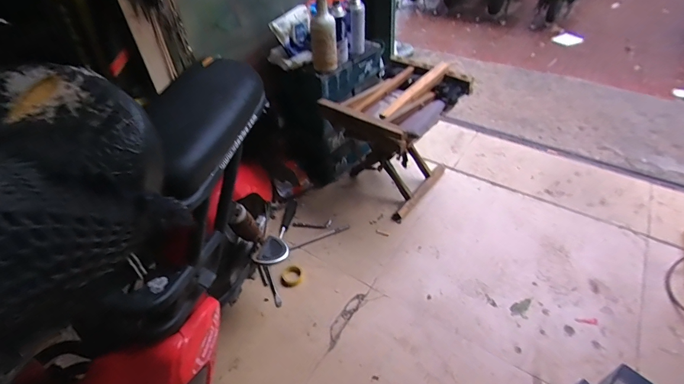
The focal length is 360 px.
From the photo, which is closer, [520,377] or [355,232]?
[520,377]

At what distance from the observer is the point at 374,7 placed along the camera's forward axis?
1384 mm

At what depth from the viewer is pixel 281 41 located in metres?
1.046

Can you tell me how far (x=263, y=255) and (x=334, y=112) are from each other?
0.450 m

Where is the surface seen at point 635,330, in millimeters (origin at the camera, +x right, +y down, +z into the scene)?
(726, 343, 887)

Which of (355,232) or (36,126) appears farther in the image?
(355,232)

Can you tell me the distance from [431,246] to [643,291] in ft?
1.891

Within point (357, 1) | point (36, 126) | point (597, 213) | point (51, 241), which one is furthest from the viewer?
point (597, 213)

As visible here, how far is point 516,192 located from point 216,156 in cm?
106.8

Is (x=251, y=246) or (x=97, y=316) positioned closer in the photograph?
(x=97, y=316)

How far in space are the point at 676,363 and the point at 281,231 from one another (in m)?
1.029

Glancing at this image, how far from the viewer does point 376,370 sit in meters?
0.811

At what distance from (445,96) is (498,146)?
0.481m

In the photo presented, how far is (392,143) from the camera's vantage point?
93.6 centimetres

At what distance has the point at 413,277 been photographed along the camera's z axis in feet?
3.218

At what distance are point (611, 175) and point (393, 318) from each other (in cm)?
101.8

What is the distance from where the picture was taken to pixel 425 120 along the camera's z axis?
106.9 centimetres

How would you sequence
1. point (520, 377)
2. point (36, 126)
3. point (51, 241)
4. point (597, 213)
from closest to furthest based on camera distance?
point (51, 241)
point (36, 126)
point (520, 377)
point (597, 213)

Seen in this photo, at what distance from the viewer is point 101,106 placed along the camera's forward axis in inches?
12.75

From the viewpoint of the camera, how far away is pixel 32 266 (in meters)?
0.262

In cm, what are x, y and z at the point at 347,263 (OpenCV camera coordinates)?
(1.4, 20.4, 101.7)

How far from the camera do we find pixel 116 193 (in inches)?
11.69

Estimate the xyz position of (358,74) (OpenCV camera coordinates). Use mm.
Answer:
(55, -385, 1170)
